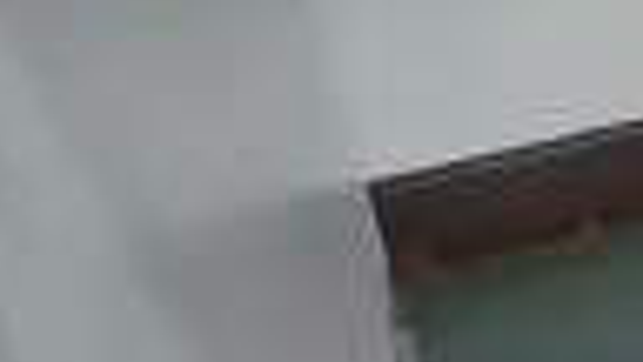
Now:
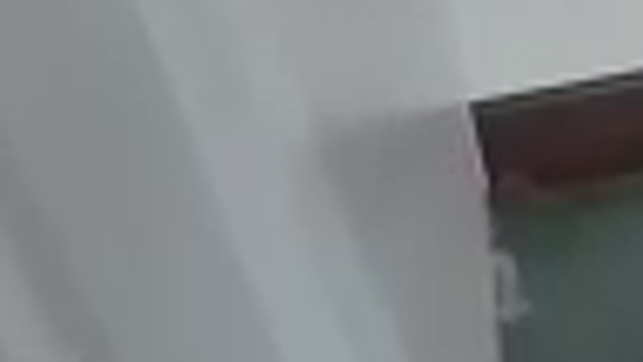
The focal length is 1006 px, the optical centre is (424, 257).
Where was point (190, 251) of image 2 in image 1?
out of view
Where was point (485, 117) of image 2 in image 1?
[382, 196]
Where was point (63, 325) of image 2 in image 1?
out of view
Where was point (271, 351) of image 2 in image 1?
out of view
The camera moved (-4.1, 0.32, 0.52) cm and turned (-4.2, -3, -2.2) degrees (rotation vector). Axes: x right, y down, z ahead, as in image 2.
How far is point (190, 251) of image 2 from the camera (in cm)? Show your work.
In image 1: out of view, so can't triangulate
Estimated depth ~ 23.4 cm
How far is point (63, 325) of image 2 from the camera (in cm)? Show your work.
In image 1: out of view, so can't triangulate
Estimated depth ~ 24.9 cm
